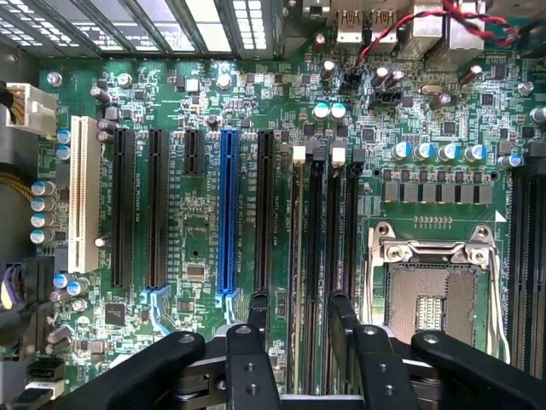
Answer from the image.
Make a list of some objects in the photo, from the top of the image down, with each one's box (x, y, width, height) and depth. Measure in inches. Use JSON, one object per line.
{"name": "green motherboard", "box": [40, 46, 506, 348], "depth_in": 7.3}
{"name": "white plastic connector", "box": [6, 83, 52, 57], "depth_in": 7.0}
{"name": "white plastic connector", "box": [67, 116, 34, 157], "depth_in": 7.2}
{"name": "white plastic connector", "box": [293, 145, 13, 20], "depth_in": 6.9}
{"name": "white plastic connector", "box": [331, 147, 15, 20], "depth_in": 6.8}
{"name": "white plastic connector", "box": [25, 379, 40, 21], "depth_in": 7.6}

